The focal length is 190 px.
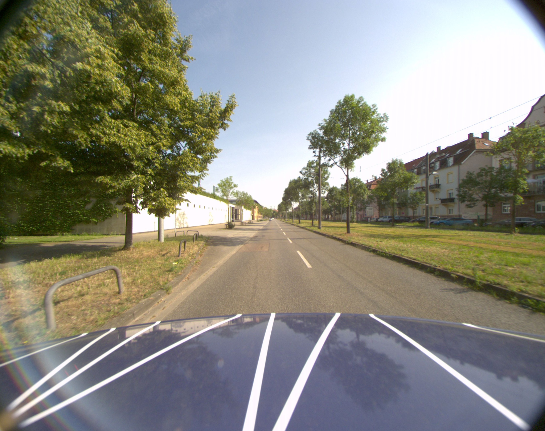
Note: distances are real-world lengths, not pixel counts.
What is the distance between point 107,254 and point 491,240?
1975 cm

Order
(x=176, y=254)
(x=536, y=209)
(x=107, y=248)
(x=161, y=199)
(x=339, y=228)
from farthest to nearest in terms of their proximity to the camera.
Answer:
(x=536, y=209)
(x=339, y=228)
(x=107, y=248)
(x=176, y=254)
(x=161, y=199)

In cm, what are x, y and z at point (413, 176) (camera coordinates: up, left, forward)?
(497, -1711, 2343)

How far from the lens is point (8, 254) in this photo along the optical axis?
27.9ft

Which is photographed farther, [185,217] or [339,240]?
[185,217]

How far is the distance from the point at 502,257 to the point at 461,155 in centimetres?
4749

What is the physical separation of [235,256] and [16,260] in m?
8.32

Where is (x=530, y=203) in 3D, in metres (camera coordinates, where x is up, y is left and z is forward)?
(2.08, -37.03, 27.59)

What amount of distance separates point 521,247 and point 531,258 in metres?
3.26

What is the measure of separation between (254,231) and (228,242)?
10.3m

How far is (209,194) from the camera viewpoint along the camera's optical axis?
39041 millimetres

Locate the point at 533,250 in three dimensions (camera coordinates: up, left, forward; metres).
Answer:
(-1.34, -10.69, 7.87)

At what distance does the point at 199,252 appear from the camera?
8882 mm

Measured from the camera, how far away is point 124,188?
670cm

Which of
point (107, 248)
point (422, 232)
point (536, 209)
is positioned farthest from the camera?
point (536, 209)

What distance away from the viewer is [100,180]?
705 centimetres

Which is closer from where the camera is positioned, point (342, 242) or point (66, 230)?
point (342, 242)

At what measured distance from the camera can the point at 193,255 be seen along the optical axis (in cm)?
766

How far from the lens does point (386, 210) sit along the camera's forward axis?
63482 millimetres

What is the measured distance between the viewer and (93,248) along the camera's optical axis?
1020cm

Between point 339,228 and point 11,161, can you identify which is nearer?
point 11,161

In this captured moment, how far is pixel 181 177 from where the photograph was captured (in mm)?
7929

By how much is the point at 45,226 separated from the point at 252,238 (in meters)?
17.8
